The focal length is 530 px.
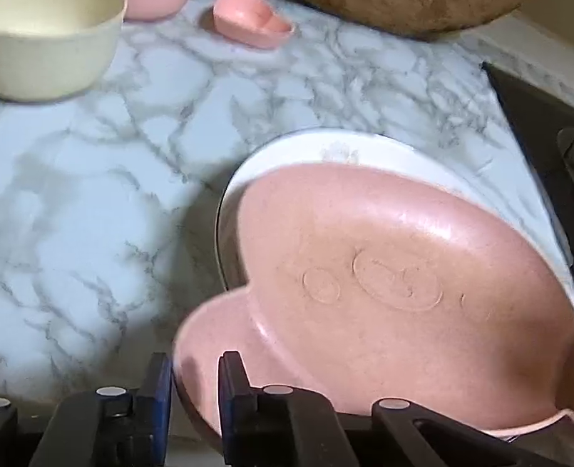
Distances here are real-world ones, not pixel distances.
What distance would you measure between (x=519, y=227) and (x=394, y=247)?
18.1cm

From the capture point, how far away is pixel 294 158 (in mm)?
293

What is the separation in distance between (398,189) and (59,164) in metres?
0.185

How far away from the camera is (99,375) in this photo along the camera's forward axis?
207 millimetres

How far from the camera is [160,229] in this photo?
0.886 ft

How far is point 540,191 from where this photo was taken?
446mm

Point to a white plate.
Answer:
(344, 151)

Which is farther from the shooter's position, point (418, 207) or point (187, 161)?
point (187, 161)

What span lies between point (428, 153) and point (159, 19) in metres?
0.245

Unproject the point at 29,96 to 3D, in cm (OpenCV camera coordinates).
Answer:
(-15.3, -8.4, 28.8)

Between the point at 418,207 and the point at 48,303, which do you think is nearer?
the point at 48,303

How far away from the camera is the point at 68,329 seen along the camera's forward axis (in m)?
0.215

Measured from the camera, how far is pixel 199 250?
27.0cm

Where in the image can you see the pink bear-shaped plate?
[401,290]

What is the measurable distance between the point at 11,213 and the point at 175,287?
9.2 centimetres

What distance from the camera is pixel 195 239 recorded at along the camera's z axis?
0.899 ft

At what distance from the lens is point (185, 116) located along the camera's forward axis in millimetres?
340

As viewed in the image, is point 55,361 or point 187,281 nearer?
point 55,361

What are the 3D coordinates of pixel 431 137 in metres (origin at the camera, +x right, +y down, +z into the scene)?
(0.122, -0.079, 0.432)
